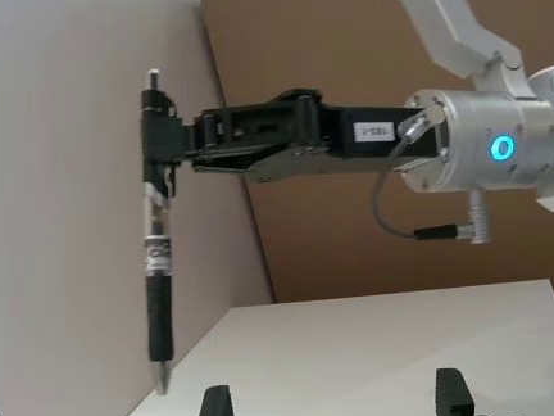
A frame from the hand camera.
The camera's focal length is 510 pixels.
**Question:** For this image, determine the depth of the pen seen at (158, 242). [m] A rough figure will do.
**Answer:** roughly 0.23 m

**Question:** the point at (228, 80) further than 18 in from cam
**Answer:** yes

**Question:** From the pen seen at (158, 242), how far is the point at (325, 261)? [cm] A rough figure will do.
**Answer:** roughly 69 cm

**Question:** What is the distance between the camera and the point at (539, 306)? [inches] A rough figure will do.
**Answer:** roughly 26 in

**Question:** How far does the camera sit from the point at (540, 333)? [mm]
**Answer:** roughly 586 mm

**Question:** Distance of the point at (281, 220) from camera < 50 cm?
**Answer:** no

